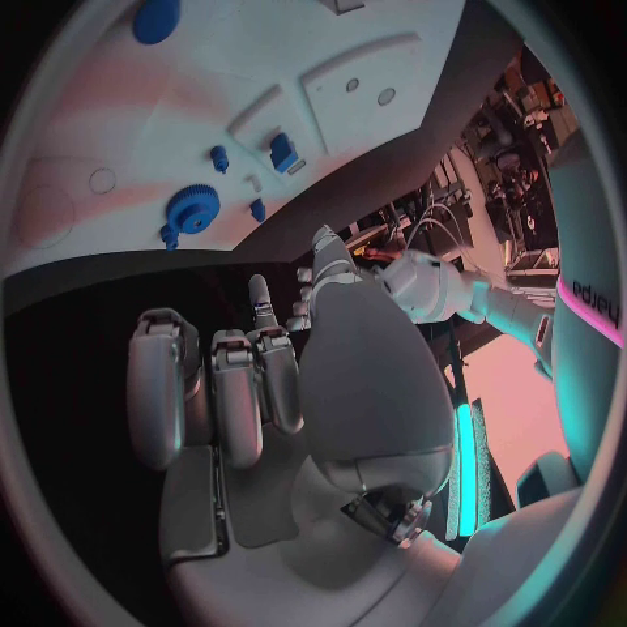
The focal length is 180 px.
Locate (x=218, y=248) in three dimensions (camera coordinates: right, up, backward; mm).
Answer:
(-168, 96, -294)

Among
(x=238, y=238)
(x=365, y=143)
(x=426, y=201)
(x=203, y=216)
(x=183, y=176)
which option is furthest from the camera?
(x=426, y=201)

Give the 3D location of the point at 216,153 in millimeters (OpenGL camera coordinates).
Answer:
(-80, 111, -116)

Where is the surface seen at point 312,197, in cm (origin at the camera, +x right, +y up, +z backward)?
(0.7, 17.5, -30.6)

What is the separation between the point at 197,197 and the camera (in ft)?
0.46

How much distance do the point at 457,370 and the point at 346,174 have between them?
646 mm

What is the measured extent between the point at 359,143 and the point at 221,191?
18.6cm

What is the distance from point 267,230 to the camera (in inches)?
13.60

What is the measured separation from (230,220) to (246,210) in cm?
2.6

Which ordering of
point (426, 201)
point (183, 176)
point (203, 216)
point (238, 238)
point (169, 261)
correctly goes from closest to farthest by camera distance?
point (183, 176), point (203, 216), point (169, 261), point (238, 238), point (426, 201)

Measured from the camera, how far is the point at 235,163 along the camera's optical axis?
14.5 cm

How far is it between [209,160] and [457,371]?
2.597 ft

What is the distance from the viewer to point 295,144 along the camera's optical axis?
0.496 ft

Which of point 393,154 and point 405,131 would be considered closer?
point 405,131

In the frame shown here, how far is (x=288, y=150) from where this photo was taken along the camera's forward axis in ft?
0.42

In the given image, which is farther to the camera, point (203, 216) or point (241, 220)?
point (241, 220)

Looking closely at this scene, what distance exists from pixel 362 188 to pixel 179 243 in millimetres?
376

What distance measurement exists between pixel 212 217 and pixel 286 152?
107 millimetres

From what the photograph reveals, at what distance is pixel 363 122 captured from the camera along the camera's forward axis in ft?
0.50

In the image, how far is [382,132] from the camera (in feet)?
0.59

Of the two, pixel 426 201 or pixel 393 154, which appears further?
pixel 426 201

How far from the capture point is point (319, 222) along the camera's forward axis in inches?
17.78

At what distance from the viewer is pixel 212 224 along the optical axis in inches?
8.46
